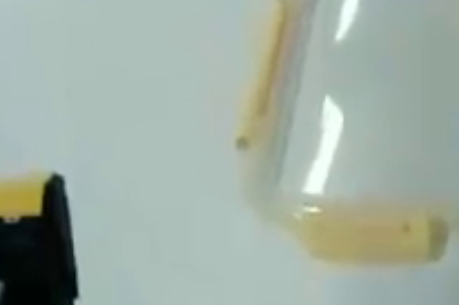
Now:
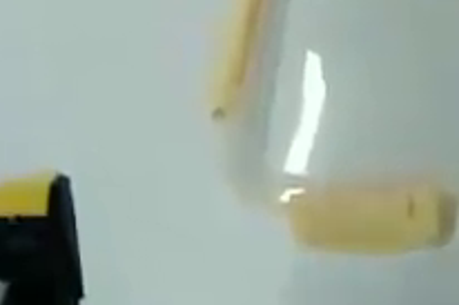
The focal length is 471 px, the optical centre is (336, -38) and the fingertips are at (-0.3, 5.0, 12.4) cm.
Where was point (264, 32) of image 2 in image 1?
[284, 72]
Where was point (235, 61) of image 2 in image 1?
[258, 97]
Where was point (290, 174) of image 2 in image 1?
[308, 195]
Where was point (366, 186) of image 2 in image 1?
[372, 208]
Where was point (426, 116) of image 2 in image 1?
[426, 148]
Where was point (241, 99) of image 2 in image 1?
[263, 129]
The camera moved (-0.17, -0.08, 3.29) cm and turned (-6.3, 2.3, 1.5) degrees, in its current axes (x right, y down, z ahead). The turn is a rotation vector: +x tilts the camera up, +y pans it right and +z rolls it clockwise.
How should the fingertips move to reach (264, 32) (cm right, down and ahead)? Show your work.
In image 1: (284, 72)
Lens distortion: too large to triangulate
Depth ≈ 25.1 cm
Right of the camera = (x − centre x) × depth / focal length = (264 − 336) × 25.1 / 471 = -3.8 cm
Down from the camera = (y − centre y) × depth / focal length = (32 − (-38)) × 25.1 / 471 = 3.7 cm
From the fingertips = (right, down, depth) − fingertips = (-3.8, 3.7, 25.1) − (-0.3, 5.0, 12.4) = (-3.5, -1.3, 12.7) cm
Between the fingers? no
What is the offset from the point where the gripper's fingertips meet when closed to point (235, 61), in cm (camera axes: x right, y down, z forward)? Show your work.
In image 1: (258, 97)
Lens distortion: too large to triangulate
Depth ≈ 23.6 cm
Right of the camera ≈ -5.2 cm
Down from the camera ≈ 5.1 cm
From the fingertips = (right, down, depth) − fingertips = (-5.2, 5.1, 23.6) − (-0.3, 5.0, 12.4) = (-4.9, 0.1, 11.2) cm
Between the fingers? no
